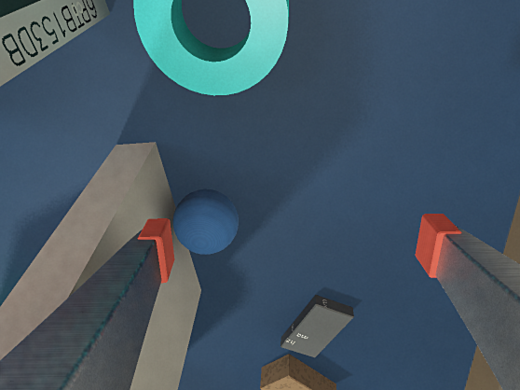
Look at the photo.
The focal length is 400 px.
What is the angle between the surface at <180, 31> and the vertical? about 0 degrees
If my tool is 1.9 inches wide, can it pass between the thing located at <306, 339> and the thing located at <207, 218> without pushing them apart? yep
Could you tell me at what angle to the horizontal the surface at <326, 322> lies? about 0 degrees
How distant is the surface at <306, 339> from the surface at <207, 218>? about 5.7 inches
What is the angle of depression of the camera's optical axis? about 54 degrees
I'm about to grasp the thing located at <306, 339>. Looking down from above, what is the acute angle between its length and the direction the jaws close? about 67 degrees
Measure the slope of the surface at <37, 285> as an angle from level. about 90 degrees
